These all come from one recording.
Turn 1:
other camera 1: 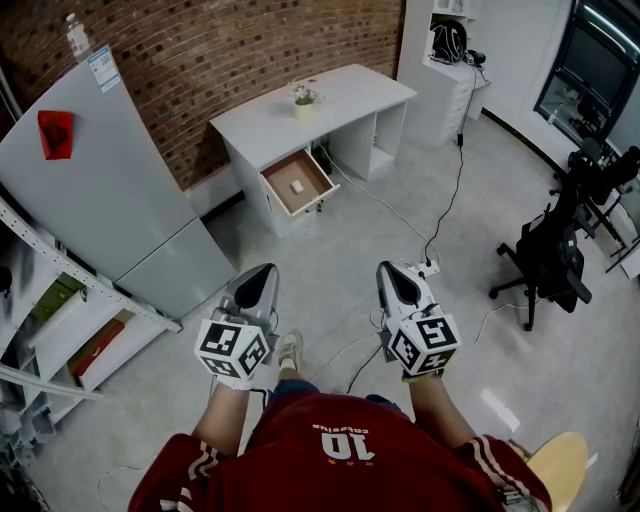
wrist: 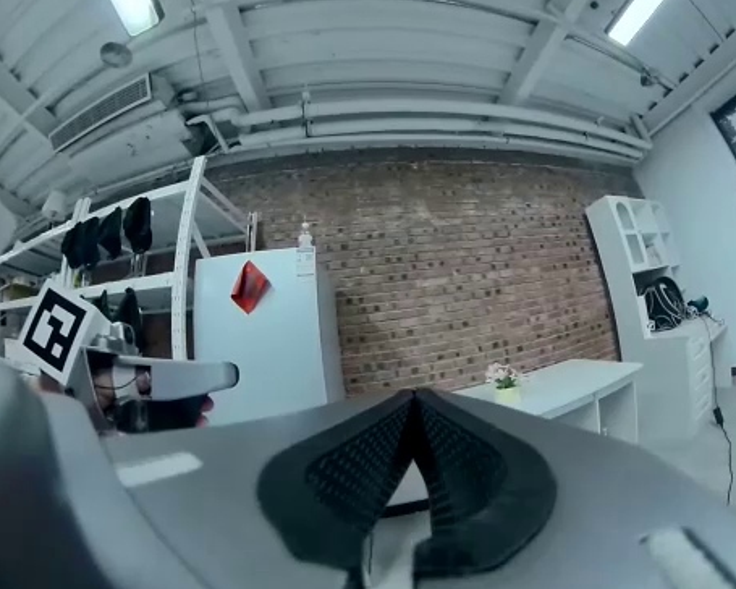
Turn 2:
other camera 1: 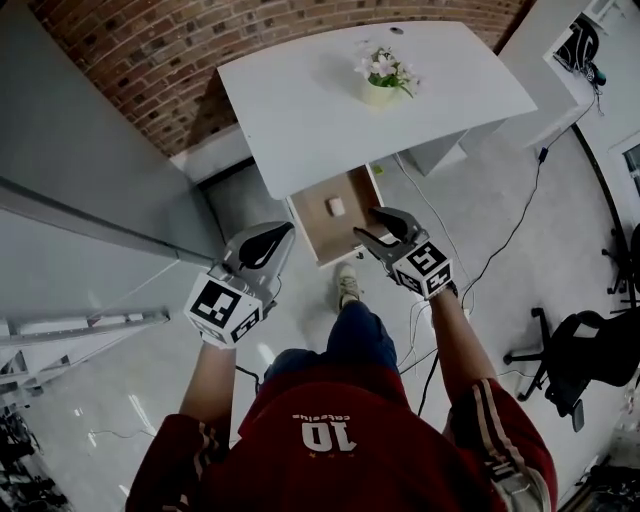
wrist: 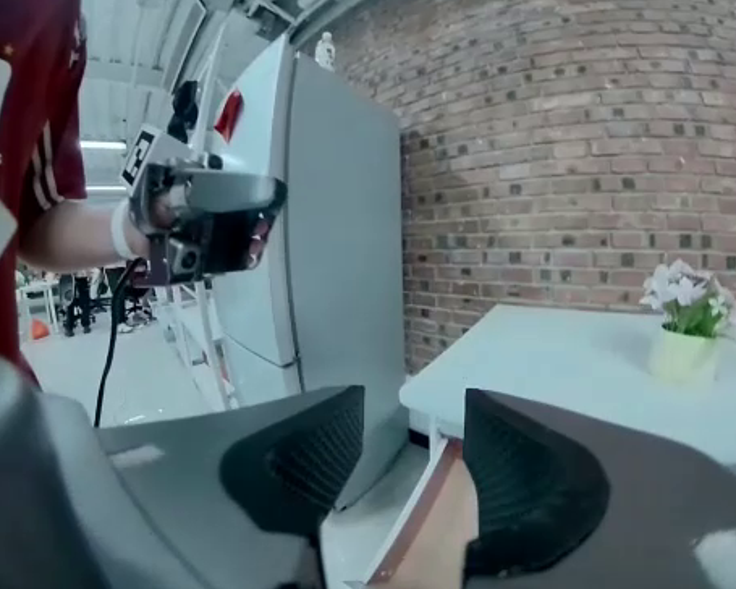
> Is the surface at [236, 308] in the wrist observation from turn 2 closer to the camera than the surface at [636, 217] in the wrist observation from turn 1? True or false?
True.
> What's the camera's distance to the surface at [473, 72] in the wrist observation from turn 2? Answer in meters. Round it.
0.6
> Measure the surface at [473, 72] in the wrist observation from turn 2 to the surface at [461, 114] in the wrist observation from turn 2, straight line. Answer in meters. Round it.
0.2
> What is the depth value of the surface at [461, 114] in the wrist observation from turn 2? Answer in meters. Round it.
0.7
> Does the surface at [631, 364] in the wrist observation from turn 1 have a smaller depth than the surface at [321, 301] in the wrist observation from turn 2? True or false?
False.
